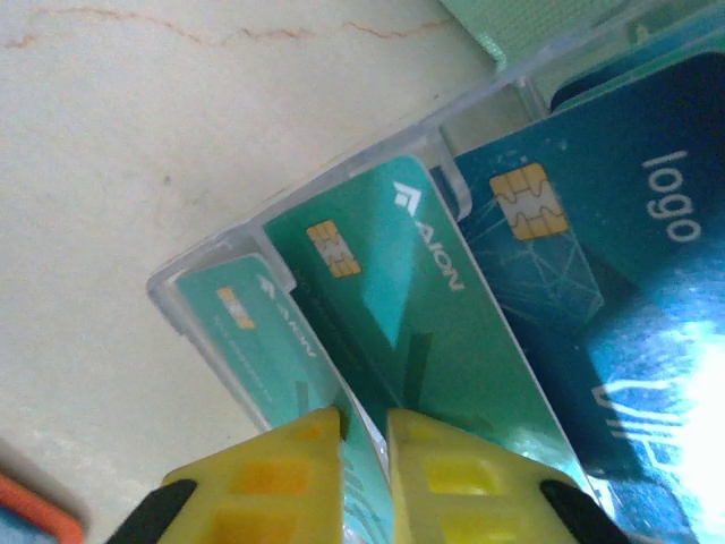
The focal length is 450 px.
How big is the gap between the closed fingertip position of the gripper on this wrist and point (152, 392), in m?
0.07

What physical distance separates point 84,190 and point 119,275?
0.074 ft

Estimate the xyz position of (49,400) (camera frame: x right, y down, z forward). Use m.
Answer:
(-0.081, 0.034, 0.115)

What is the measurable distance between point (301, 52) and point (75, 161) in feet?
0.21

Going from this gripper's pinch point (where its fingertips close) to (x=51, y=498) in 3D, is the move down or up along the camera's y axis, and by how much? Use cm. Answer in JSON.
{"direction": "down", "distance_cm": 2.7}

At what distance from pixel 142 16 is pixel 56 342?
0.278 ft

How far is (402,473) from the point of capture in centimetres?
6.6

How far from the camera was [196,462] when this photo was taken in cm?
6.8

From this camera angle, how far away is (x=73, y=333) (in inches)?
4.50

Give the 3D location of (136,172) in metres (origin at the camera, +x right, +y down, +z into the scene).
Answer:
(-0.057, -0.025, 0.112)

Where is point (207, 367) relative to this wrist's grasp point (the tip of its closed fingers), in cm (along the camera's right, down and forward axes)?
(-4.4, -0.7, 3.0)

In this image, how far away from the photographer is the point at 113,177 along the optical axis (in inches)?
4.38

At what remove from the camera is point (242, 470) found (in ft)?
0.23

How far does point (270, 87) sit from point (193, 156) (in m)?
0.03

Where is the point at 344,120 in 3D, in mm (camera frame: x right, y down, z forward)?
(-4, -42, 124)

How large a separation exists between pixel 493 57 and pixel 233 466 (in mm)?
125

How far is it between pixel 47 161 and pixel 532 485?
4.88 inches

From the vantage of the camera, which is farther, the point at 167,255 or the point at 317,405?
the point at 167,255

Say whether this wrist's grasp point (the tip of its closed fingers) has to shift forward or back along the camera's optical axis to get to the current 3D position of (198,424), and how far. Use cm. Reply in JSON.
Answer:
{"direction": "forward", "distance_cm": 3.2}

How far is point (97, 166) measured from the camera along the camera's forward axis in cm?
11.0

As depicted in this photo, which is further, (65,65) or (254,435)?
(254,435)

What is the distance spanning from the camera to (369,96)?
0.409 ft

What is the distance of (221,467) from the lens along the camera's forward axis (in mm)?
68

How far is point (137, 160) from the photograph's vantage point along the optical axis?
0.368ft

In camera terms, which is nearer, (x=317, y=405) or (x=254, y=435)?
(x=317, y=405)
